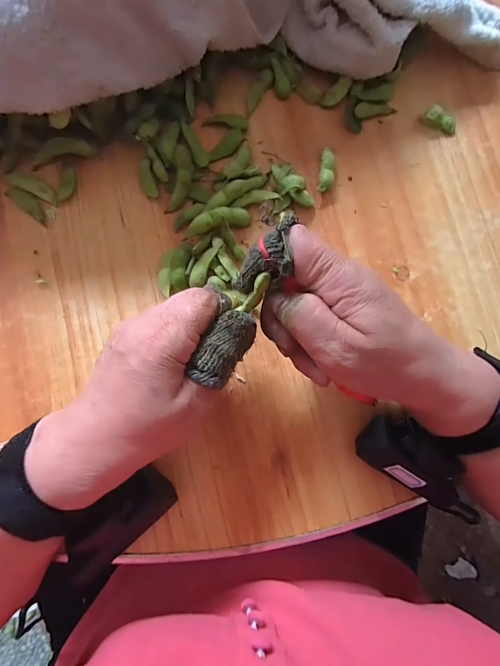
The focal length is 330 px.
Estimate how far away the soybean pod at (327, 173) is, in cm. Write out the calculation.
Edge pixels: (327, 147), (323, 193)
Real size ≈ 3.9 cm
Size in pixels = √((327 − 323)² + (193 − 147)²) = 46 px
Depth = focal length × real size / size in pixels = 330 × 3.9 / 46 = 28.0 cm
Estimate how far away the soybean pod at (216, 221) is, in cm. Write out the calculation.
Edge pixels: (186, 229), (250, 217)
Real size ≈ 5.0 cm
Size in pixels = √((250 − 186)² + (229 − 217)²) = 65 px
Depth = focal length × real size / size in pixels = 330 × 5.0 / 65 = 25.4 cm
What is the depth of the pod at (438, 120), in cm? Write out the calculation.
Edge pixels: (421, 115), (455, 133)
Real size ≈ 3.4 cm
Size in pixels = √((455 − 421)² + (133 − 115)²) = 38 px
Depth = focal length × real size / size in pixels = 330 × 3.4 / 38 = 29.5 cm
